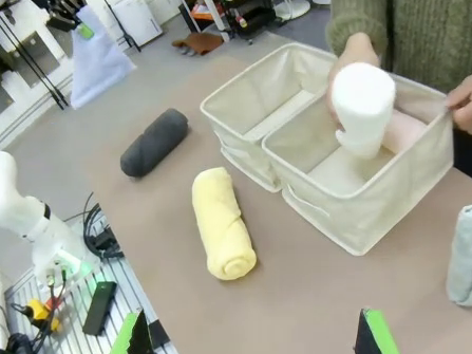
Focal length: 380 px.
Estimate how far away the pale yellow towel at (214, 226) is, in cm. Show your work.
Physical span: about 7.6 cm
Edges: (200, 231), (240, 218)
Apparent span = sqrt((240 - 200)^2 + (231 - 218)^2) = 42 px
Depth = focal length * physical span / apparent span = 380 * 7.6 / 42 = 68.8 cm
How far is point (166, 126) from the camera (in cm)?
93.9
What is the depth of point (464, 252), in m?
0.413
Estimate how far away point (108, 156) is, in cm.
108.5
